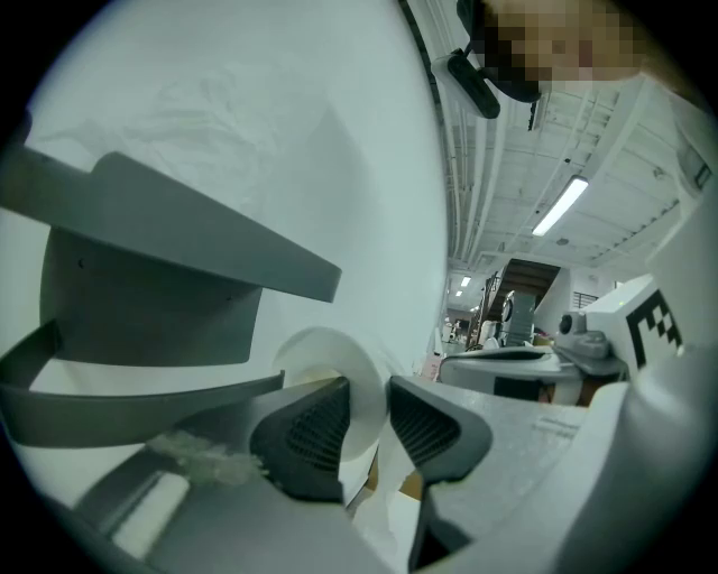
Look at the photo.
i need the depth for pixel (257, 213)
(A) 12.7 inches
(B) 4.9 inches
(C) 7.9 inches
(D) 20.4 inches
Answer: B
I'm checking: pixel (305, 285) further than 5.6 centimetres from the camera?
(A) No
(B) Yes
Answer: B
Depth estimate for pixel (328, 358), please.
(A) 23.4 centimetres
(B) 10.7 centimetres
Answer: B
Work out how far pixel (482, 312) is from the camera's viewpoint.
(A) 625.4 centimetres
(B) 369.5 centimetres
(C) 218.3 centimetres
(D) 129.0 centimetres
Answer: B
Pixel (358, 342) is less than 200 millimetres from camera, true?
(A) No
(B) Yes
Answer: B
